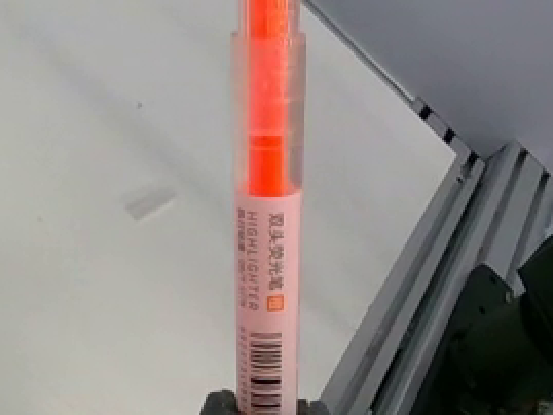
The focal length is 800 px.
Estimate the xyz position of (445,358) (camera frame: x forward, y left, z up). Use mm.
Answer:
(495, -106, -95)

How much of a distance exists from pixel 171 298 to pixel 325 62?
0.30 meters

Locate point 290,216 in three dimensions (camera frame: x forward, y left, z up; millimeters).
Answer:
(114, -2, -2)

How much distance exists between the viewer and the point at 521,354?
46.0 cm

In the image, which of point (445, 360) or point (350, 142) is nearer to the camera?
point (445, 360)

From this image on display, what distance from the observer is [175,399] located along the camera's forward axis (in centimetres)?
37.7

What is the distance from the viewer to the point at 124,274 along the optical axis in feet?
1.33

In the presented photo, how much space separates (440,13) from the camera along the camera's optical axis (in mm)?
737

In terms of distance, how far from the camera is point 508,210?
68.1cm

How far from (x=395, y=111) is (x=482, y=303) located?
18.7 cm

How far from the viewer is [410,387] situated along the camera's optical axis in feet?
1.53

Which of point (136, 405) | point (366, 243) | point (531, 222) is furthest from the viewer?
point (531, 222)

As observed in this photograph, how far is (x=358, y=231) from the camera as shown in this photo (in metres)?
0.54

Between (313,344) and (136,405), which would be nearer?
(136,405)

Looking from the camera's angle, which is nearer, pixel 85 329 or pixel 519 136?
pixel 85 329

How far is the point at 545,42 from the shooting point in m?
0.71

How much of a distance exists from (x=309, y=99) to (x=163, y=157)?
0.17 metres

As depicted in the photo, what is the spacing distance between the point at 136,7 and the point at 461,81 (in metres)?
0.34

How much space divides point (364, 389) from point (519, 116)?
1.276 feet

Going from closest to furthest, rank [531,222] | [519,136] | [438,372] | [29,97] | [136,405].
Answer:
[136,405], [29,97], [438,372], [531,222], [519,136]

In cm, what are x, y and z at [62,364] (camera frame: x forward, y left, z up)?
(35.4, 9.6, -7.0)

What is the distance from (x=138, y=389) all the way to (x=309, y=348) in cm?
11.7

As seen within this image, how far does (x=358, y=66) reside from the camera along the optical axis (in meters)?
0.68
